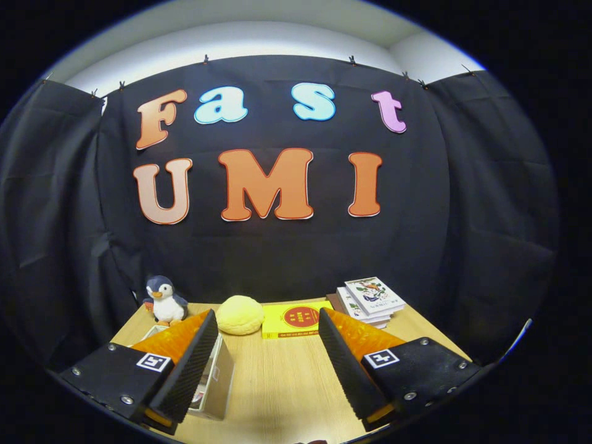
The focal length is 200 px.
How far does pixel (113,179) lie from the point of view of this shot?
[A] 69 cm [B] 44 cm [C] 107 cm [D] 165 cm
[A] 69 cm
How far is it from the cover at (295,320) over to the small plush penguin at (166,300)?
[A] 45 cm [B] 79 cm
[A] 45 cm
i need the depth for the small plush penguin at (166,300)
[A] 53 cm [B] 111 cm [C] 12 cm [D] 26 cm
[A] 53 cm
